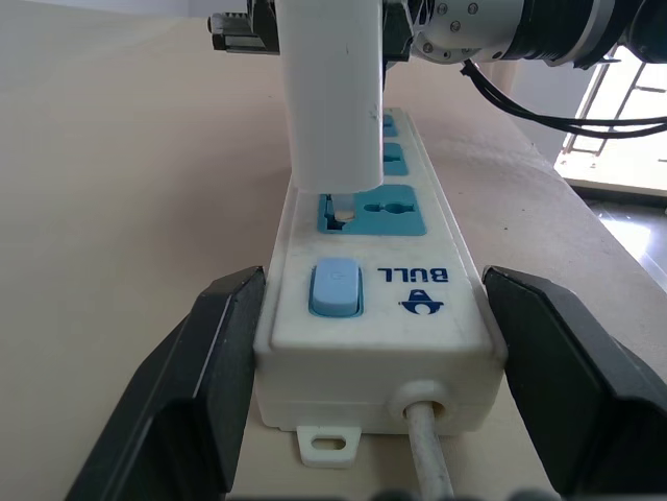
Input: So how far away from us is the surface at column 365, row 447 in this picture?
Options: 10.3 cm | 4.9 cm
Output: 10.3 cm
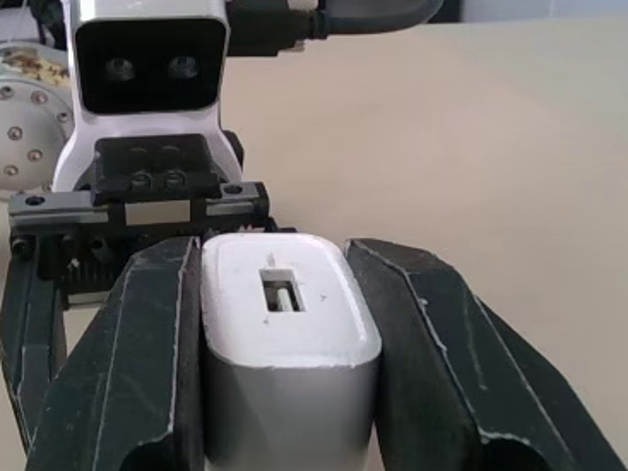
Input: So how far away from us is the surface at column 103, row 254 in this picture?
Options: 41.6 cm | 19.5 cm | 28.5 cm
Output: 19.5 cm
